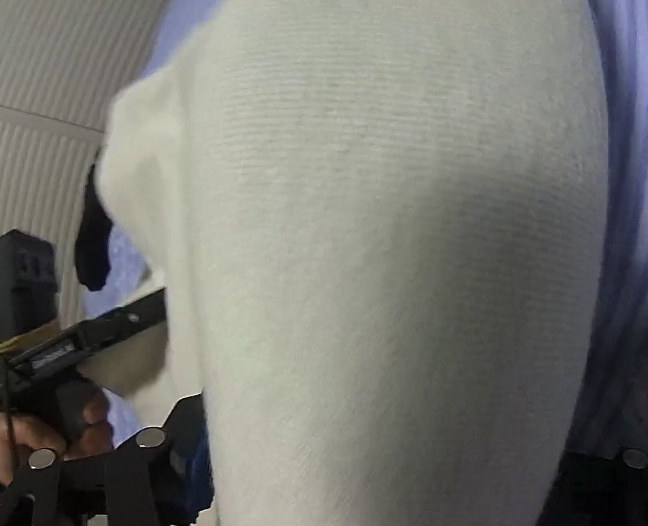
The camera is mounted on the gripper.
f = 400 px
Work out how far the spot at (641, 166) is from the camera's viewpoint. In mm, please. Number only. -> 78
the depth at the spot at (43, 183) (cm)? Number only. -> 120.6
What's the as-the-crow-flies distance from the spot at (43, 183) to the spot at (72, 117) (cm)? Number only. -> 27.1
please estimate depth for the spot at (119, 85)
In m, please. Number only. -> 1.274
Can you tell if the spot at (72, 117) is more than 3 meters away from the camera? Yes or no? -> No.
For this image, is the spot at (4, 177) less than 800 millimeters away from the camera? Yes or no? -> No.
